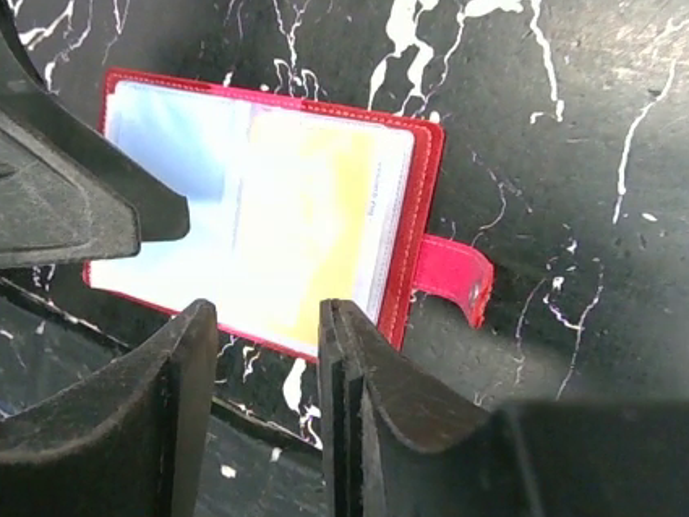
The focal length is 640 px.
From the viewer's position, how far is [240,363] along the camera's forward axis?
282mm

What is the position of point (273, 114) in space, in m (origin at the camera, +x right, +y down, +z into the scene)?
(-0.028, -0.057, 0.249)

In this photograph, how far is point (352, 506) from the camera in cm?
9.6

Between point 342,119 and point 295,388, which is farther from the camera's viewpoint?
point 295,388

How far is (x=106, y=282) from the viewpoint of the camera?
0.949 feet

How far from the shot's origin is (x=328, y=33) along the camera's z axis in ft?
0.80

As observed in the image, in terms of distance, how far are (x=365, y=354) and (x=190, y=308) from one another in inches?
1.76

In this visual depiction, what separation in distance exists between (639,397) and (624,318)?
0.03 m

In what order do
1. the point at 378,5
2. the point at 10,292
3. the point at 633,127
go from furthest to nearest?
1. the point at 10,292
2. the point at 378,5
3. the point at 633,127

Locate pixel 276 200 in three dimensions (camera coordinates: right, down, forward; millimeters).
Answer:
(-27, -23, 253)

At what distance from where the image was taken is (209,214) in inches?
10.44

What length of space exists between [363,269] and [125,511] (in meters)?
0.18

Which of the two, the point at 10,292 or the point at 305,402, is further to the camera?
the point at 10,292

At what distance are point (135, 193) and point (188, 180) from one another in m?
0.04

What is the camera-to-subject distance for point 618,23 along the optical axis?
0.21 metres

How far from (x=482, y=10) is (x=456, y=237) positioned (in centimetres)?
8.1

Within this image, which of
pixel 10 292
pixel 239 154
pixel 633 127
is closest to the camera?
pixel 633 127

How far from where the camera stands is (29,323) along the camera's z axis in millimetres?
334

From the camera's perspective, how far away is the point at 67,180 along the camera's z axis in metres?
0.15

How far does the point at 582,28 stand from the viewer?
213 millimetres

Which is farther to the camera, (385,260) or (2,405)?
(2,405)

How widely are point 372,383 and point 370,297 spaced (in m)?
0.15

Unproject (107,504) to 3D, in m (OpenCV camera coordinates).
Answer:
(-0.023, 0.024, 0.061)
